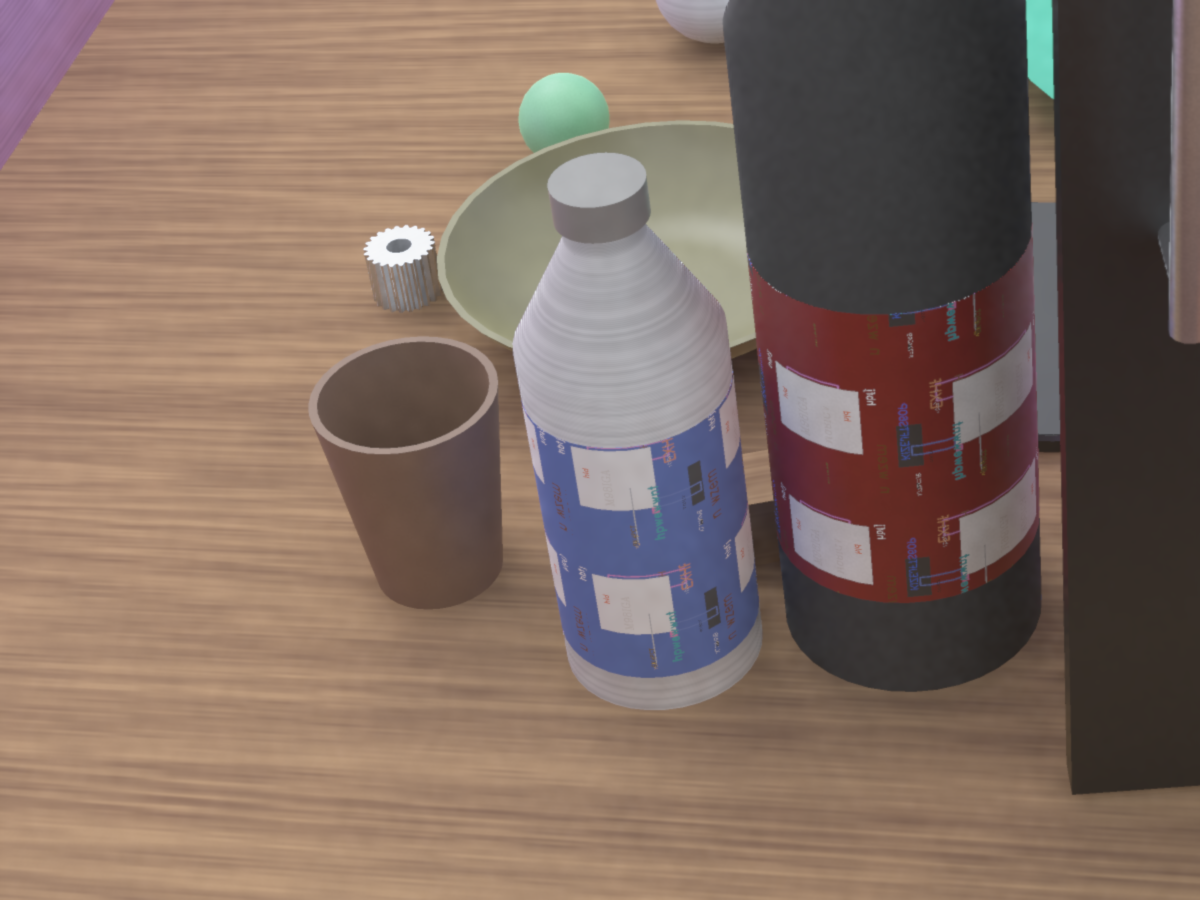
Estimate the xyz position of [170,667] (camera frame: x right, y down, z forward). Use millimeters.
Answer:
(-152, 77, 929)

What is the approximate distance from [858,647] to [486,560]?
0.14 meters

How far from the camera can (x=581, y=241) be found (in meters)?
0.79

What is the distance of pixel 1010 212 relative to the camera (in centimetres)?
77.6

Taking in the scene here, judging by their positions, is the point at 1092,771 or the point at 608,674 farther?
the point at 608,674

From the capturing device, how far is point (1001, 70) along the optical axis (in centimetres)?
74.5

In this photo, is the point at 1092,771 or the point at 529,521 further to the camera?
the point at 529,521

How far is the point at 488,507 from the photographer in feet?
3.01

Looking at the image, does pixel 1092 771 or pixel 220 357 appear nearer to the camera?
pixel 1092 771

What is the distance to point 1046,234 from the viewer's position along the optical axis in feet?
3.46

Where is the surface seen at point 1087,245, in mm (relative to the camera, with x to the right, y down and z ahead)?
(129, -54, 696)

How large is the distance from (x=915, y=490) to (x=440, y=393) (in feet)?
0.65

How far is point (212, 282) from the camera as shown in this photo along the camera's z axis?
3.670ft

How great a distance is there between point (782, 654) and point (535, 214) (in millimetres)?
277

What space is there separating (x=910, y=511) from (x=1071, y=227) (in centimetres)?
15.6

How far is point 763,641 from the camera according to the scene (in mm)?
902

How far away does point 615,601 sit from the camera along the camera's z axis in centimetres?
85.4
